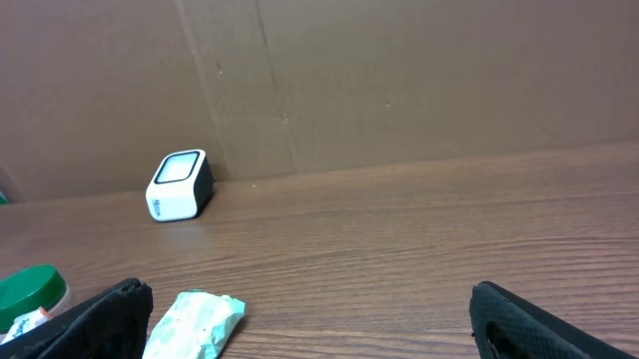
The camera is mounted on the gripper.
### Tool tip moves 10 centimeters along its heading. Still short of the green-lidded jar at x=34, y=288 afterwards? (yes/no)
yes

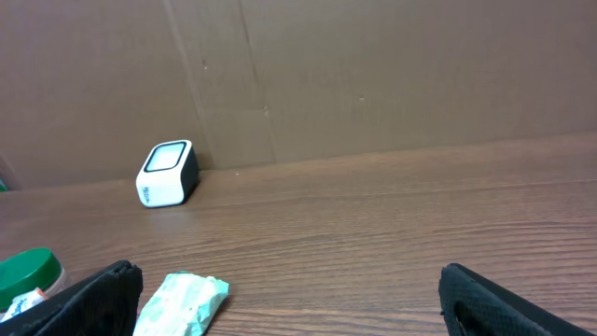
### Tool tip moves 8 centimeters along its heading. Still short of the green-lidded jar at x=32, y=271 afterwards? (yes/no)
yes

